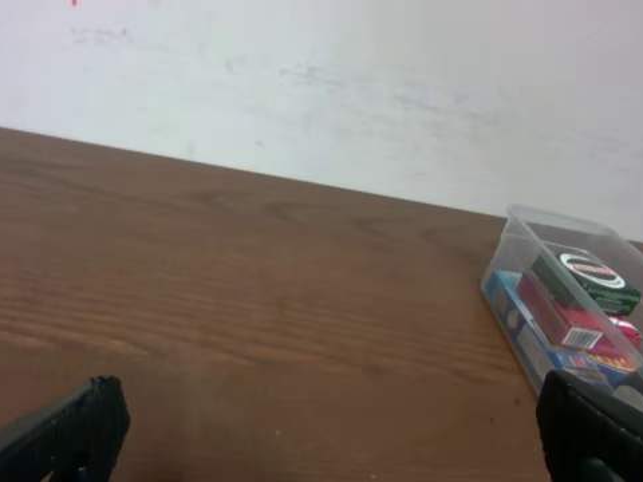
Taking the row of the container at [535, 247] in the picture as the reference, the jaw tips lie below it.
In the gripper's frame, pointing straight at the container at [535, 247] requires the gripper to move down.
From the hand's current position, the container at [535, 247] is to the right.
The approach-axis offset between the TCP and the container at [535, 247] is 28.8 cm.
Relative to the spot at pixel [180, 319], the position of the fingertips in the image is lower.
